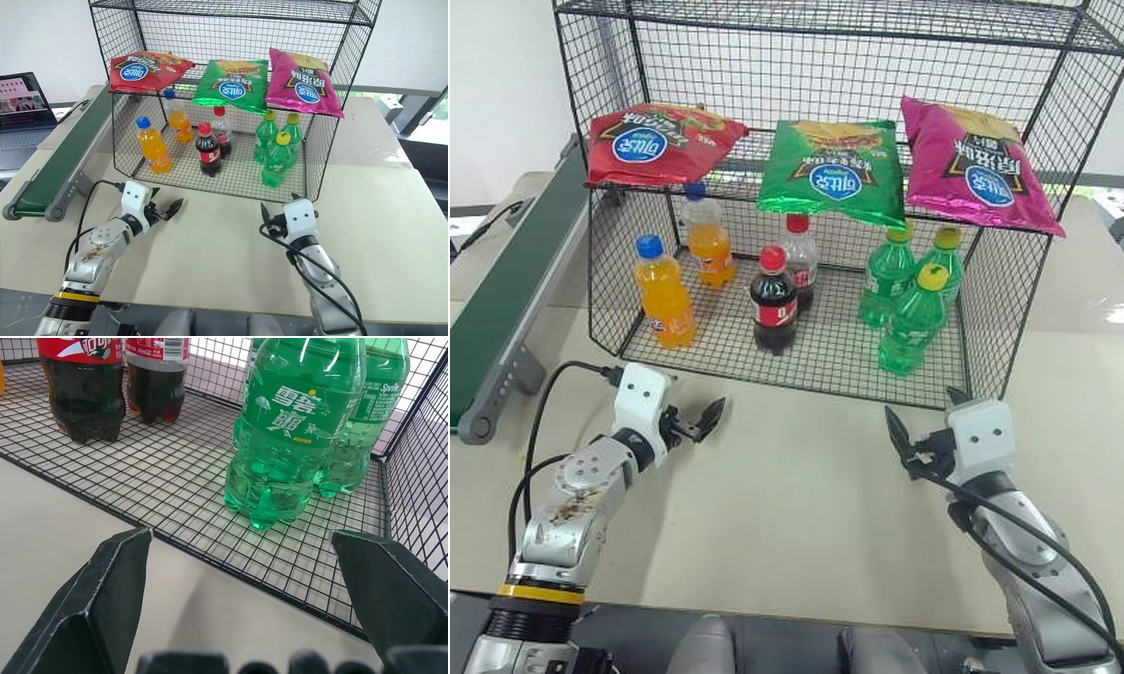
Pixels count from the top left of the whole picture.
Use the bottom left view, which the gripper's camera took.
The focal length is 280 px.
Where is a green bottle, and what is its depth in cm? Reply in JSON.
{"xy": [297, 423], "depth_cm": 15.0}
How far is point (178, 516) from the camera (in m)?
0.203
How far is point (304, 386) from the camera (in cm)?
13.9
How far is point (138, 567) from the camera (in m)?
0.086
